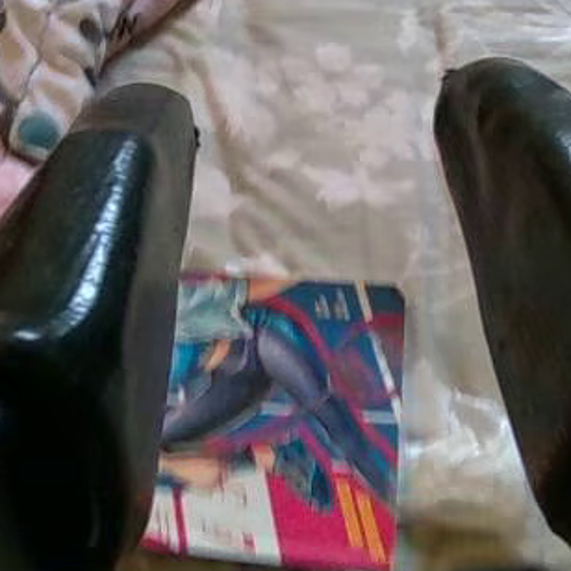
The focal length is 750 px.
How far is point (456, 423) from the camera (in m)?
0.378
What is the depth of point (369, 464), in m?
0.361
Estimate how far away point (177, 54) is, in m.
0.556
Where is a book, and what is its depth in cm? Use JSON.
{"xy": [280, 442], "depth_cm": 36.9}
